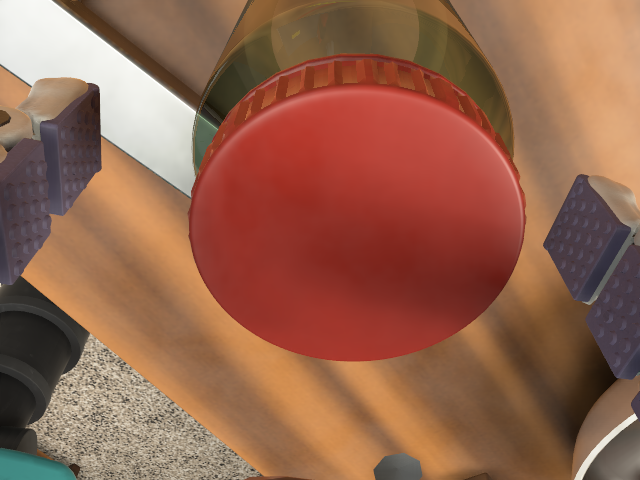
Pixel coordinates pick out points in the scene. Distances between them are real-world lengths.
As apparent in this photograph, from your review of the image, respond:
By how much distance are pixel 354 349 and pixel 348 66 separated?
0.057 meters

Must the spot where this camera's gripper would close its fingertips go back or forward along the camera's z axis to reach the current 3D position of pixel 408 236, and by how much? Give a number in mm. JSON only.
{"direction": "back", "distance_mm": 42}

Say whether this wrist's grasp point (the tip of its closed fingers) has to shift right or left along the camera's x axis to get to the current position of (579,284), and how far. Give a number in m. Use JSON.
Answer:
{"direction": "right", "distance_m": 0.056}

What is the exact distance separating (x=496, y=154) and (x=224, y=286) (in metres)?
0.055

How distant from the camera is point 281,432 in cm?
34.5

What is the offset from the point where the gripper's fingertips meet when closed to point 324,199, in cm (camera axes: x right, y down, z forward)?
(-0.4, 1.1, -4.6)

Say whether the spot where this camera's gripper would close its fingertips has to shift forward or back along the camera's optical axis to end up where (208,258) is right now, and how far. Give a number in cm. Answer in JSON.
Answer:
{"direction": "back", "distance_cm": 3.8}

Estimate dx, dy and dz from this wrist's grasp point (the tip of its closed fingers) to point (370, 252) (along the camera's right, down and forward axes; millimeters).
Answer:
(5, 20, -40)

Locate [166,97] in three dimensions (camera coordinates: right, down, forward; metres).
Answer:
(-0.056, -0.052, 0.216)

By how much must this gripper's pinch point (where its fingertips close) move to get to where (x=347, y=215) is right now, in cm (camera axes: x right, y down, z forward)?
(0.0, 1.3, -4.4)

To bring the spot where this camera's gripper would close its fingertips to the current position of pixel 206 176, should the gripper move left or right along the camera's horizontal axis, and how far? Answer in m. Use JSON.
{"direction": "left", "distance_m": 0.024}

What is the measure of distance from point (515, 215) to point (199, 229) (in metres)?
0.056

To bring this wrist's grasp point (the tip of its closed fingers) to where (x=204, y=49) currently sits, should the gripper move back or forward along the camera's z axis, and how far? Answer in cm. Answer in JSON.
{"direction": "forward", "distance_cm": 7.0}

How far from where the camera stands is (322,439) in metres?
0.348

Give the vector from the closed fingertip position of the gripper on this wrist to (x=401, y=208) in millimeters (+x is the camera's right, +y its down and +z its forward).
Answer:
(10, 12, -45)

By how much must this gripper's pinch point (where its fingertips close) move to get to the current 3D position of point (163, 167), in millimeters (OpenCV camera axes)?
(-66, -11, 84)

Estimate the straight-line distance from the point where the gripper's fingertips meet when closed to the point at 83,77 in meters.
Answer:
0.117

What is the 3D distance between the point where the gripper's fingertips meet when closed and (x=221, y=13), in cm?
9.7

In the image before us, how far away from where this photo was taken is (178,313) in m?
0.293

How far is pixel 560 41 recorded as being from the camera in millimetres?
214
